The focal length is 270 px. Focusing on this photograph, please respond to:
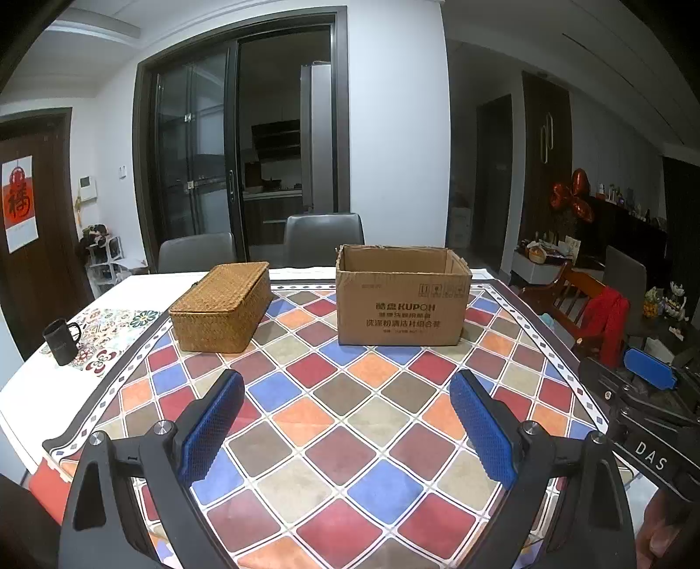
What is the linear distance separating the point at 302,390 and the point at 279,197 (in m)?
3.38

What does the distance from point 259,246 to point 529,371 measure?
3.55 m

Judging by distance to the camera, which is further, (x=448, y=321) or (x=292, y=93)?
(x=292, y=93)

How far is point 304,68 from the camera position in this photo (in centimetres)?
131.2

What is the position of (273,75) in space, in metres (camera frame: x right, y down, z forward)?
(-0.984, -2.977, 2.579)

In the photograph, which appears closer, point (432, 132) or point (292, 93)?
point (432, 132)

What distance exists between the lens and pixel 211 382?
1.326ft

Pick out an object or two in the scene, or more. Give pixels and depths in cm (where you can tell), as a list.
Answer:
- wicker box [221,302]: 46.9 cm
- open cardboard box [400,298]: 44.5 cm
- black mug [61,342]
- counter [350,438]: 31.9 cm

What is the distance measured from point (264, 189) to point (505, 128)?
10.761 feet

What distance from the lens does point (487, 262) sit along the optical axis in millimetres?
3084

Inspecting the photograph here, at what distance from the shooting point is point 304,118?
1.48 m

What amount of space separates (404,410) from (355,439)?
0.09 m

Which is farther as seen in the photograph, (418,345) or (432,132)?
(432,132)

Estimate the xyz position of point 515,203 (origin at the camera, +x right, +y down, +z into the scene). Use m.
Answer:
(1.746, -0.977, 2.274)

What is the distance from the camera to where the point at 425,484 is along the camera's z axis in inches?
9.86

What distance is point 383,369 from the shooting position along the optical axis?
0.44m

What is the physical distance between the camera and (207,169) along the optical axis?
4.928 ft

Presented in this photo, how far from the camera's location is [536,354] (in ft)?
1.45
